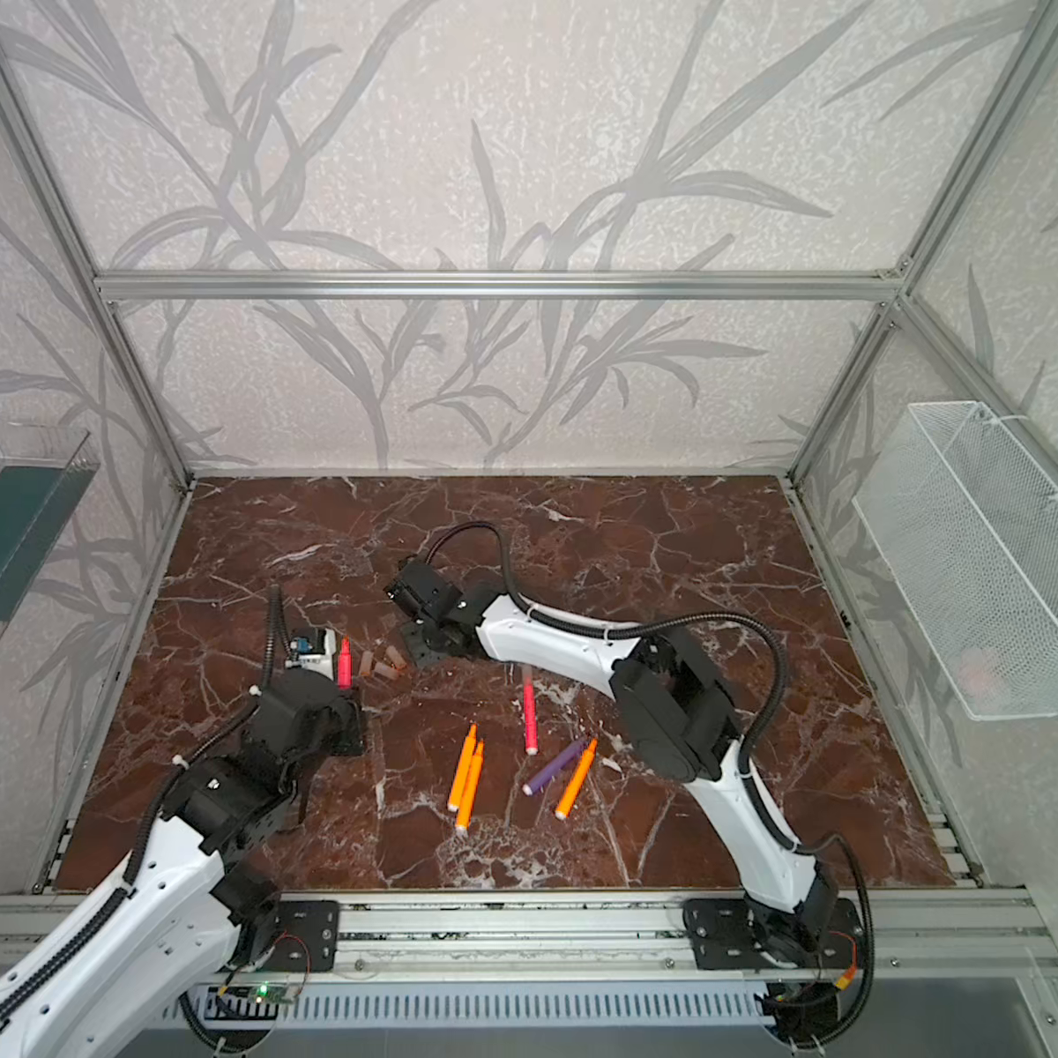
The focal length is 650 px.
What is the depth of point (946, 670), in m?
0.758
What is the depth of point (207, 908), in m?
0.632
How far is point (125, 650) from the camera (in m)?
1.053
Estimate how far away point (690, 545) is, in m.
1.142
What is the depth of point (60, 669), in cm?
92.0
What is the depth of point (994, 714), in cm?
72.0
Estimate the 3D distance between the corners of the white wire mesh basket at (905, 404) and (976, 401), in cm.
9.6
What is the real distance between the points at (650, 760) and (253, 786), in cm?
35.8
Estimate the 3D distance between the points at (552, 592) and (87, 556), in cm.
72.8
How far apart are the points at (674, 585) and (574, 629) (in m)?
0.512
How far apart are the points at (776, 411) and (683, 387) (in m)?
0.190
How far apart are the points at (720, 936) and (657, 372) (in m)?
0.829
